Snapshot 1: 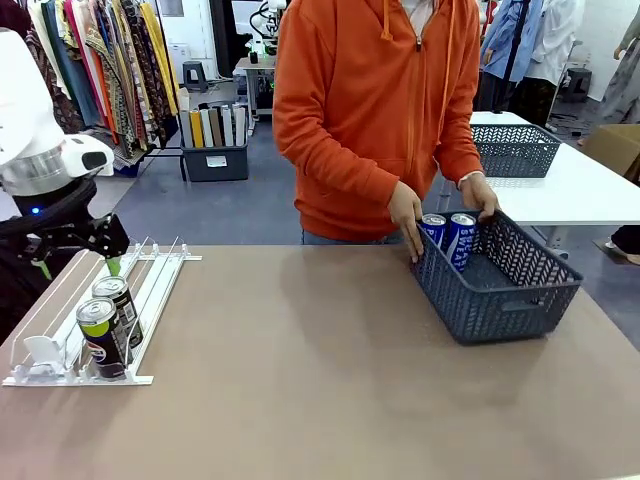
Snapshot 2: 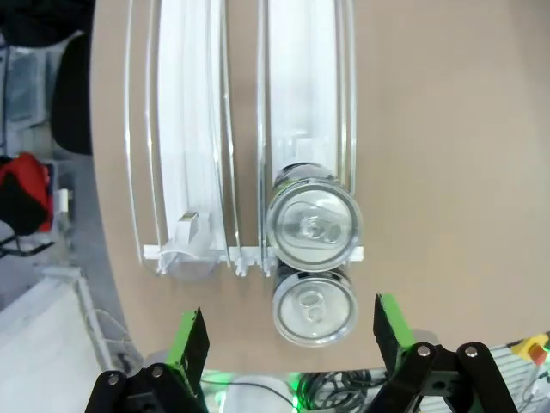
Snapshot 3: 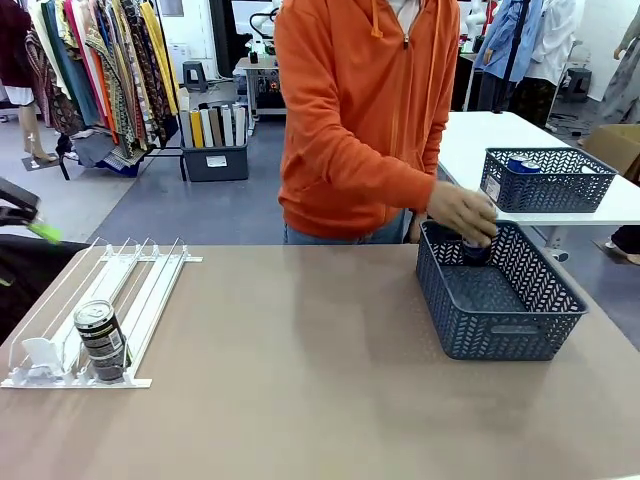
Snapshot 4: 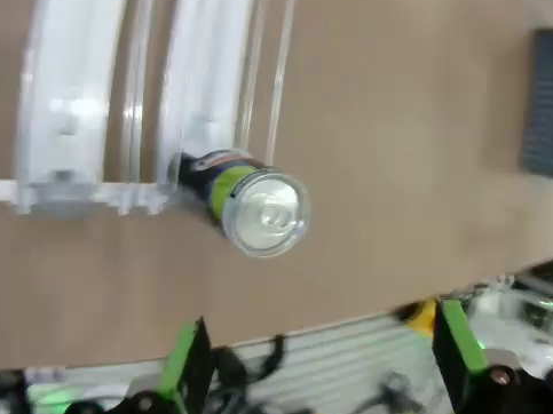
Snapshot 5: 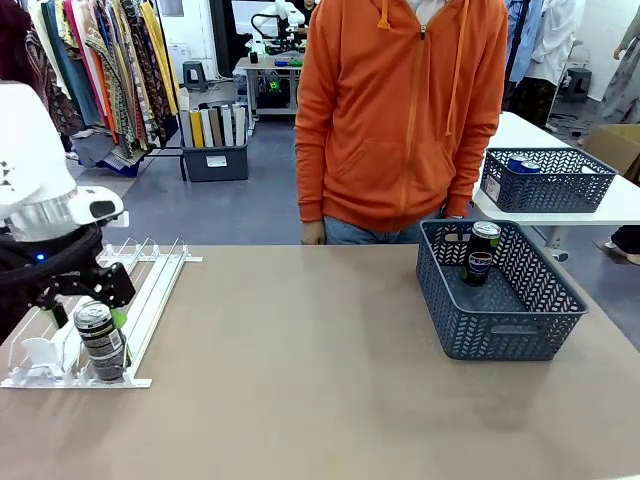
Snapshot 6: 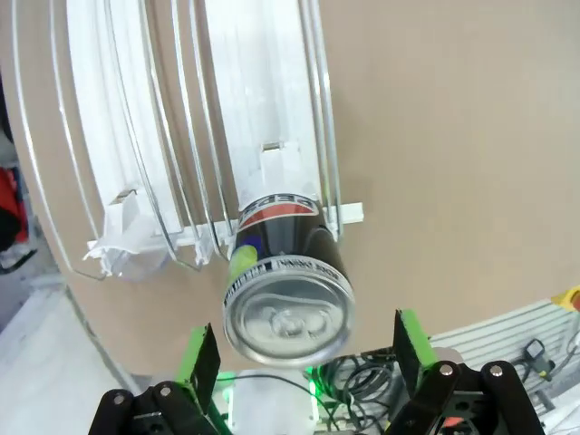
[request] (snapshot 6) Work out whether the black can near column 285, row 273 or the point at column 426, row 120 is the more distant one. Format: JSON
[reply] {"value": "point at column 426, row 120"}
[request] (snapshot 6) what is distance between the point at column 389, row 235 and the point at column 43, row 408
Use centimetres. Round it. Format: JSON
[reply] {"value_cm": 154}
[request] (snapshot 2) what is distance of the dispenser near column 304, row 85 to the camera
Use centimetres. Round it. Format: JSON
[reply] {"value_cm": 29}
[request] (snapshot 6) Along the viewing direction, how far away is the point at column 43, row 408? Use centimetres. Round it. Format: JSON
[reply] {"value_cm": 95}
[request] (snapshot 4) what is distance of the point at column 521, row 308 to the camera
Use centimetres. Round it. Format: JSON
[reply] {"value_cm": 260}
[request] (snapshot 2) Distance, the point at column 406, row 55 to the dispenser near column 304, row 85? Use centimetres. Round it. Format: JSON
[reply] {"value_cm": 12}
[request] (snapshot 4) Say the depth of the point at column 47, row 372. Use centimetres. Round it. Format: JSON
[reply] {"value_cm": 47}
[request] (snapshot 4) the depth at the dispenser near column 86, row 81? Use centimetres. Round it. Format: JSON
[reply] {"value_cm": 30}
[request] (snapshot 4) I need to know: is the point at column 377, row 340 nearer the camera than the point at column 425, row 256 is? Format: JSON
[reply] {"value": false}
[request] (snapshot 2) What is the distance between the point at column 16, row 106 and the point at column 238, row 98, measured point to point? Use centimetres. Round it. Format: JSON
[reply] {"value_cm": 141}
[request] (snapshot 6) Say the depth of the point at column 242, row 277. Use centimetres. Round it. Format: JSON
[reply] {"value_cm": 12}
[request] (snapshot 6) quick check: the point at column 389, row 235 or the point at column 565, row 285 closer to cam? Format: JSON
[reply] {"value": "point at column 389, row 235"}
